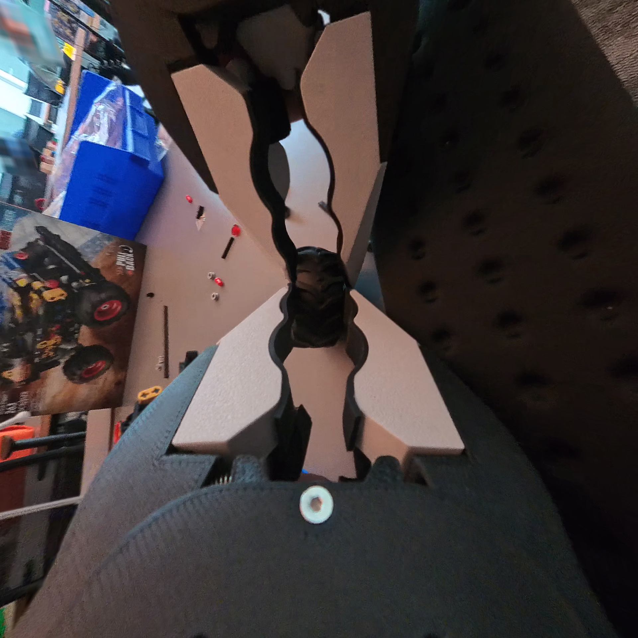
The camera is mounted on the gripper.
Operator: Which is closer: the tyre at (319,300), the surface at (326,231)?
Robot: the tyre at (319,300)
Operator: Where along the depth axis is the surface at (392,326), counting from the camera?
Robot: around 10.4 centimetres
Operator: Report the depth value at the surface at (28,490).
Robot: around 101.3 centimetres
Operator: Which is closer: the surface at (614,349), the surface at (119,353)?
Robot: the surface at (614,349)
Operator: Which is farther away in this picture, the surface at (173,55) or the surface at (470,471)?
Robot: the surface at (173,55)
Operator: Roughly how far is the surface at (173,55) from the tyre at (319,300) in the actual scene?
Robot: around 10.2 centimetres
